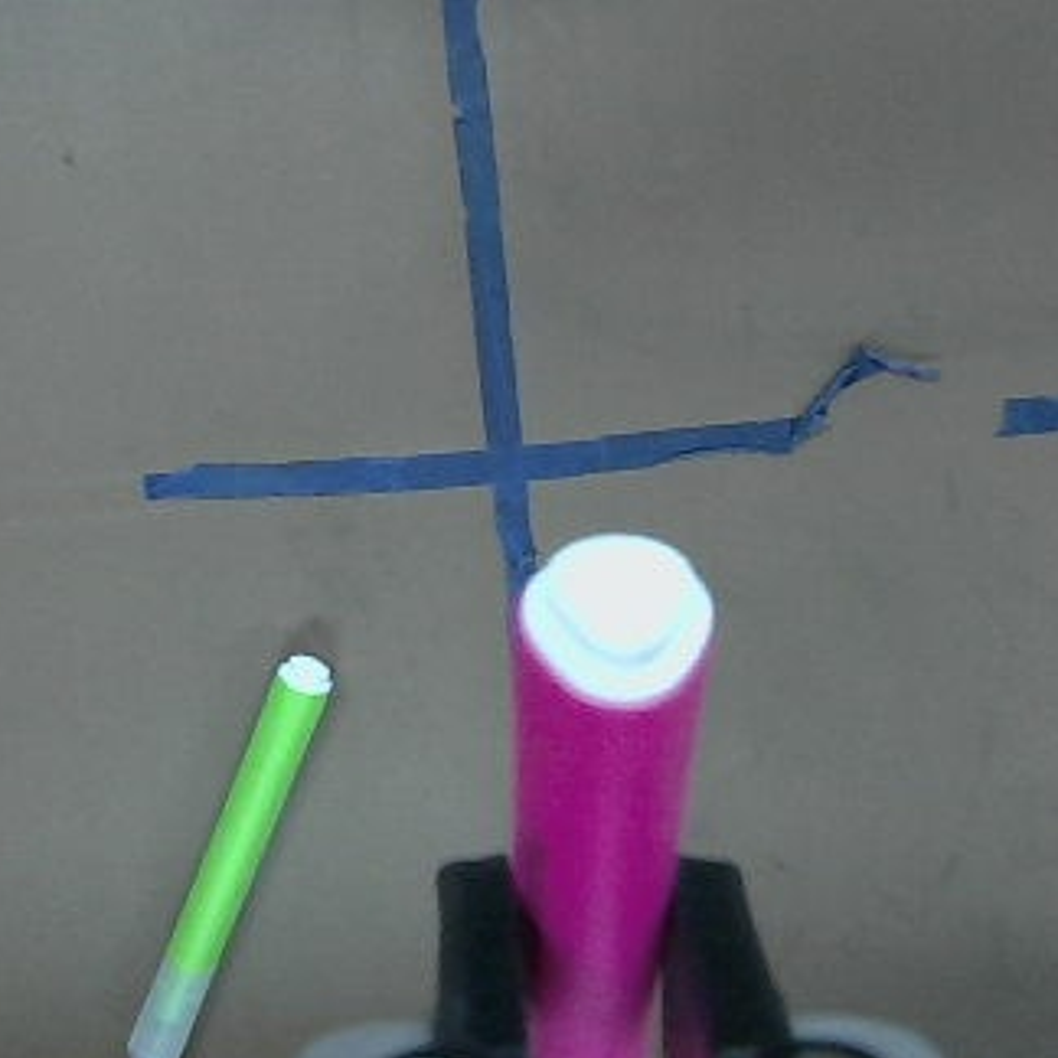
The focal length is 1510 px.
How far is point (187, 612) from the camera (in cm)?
42.9
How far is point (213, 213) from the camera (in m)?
0.410
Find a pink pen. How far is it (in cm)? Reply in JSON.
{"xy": [612, 625], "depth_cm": 12.1}
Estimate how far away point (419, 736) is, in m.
0.433
